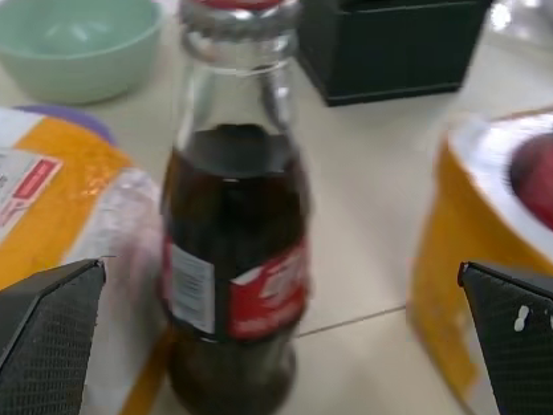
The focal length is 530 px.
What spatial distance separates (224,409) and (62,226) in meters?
0.104

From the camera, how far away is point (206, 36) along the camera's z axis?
12.9 centimetres

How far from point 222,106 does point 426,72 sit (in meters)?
0.340

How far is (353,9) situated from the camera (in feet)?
1.265

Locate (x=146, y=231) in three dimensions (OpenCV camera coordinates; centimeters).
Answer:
(-5.0, 0.9, 19.8)

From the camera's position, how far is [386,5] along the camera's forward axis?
0.391 m

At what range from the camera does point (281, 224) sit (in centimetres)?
16.0

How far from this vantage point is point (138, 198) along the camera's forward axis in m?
0.198

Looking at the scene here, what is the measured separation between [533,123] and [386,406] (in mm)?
135

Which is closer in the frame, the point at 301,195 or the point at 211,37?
the point at 211,37

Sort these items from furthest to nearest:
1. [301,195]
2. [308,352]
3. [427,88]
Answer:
[427,88], [308,352], [301,195]

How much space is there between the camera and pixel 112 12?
1.494ft

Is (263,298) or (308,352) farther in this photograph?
(308,352)

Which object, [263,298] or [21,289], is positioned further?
[263,298]

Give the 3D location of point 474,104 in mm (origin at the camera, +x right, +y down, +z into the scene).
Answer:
(161, -85, 447)

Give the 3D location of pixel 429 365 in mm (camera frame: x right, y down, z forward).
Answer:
(74, 77, 256)

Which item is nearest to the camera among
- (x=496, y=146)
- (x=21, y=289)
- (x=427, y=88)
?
(x=21, y=289)

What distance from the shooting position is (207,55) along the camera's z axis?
133mm

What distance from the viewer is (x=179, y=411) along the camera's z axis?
22.7cm

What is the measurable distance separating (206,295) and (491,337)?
3.77 inches

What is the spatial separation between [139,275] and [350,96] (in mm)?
288

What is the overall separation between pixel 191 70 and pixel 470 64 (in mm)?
368

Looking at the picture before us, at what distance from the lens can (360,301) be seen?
28.3 cm
